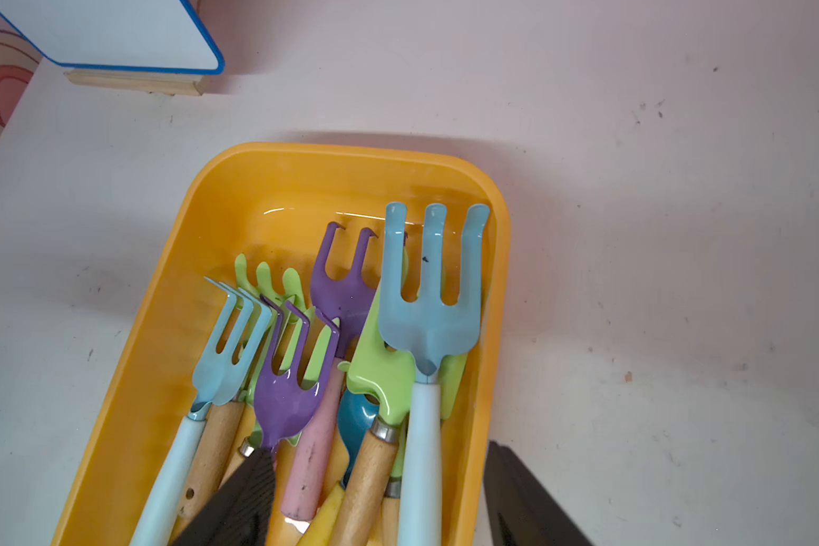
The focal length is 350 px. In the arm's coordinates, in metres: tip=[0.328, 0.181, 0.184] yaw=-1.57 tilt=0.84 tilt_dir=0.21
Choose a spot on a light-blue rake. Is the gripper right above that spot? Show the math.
Light-blue rake: pixel (428, 300)
Going straight down, the gripper lands at: (433, 435)
Gap right in the picture ~ -0.001 m
Gap up in the picture ~ 0.075 m
Picture right, in the arm's axes = (cos(yaw), sin(yaw)) = (cos(-1.57), sin(-1.57)) = (0.001, -1.000)
Picture up, in the arm's axes = (-sin(yaw), cos(yaw)) = (1.000, 0.001)
Move = gap right * picture right + gap up * picture up = -0.001 * (0.001, -1.000) + 0.075 * (1.000, 0.001) = (0.075, 0.001) m
Goal = tip + move = (0.328, 0.181) + (0.075, 0.001) = (0.403, 0.182) m
Distance to move = sqrt(0.075**2 + 0.001**2) = 0.075 m
Lined up (within 0.02 m)? 0.075 >= 0.02, so no
